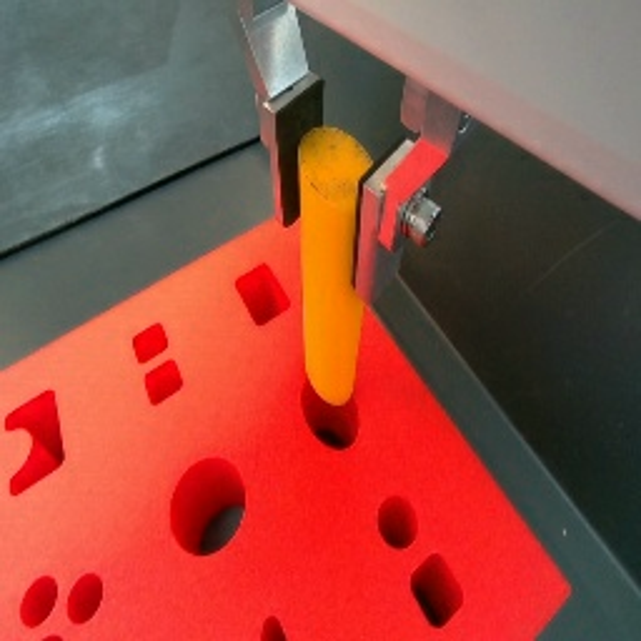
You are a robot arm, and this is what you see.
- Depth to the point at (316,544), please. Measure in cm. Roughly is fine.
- 17 cm
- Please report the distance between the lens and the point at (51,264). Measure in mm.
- 342 mm
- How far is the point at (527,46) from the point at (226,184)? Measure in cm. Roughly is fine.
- 35 cm
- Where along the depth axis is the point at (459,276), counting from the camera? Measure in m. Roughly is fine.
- 0.27 m
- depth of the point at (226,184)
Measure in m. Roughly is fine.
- 0.38 m
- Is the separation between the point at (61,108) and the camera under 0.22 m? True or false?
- False
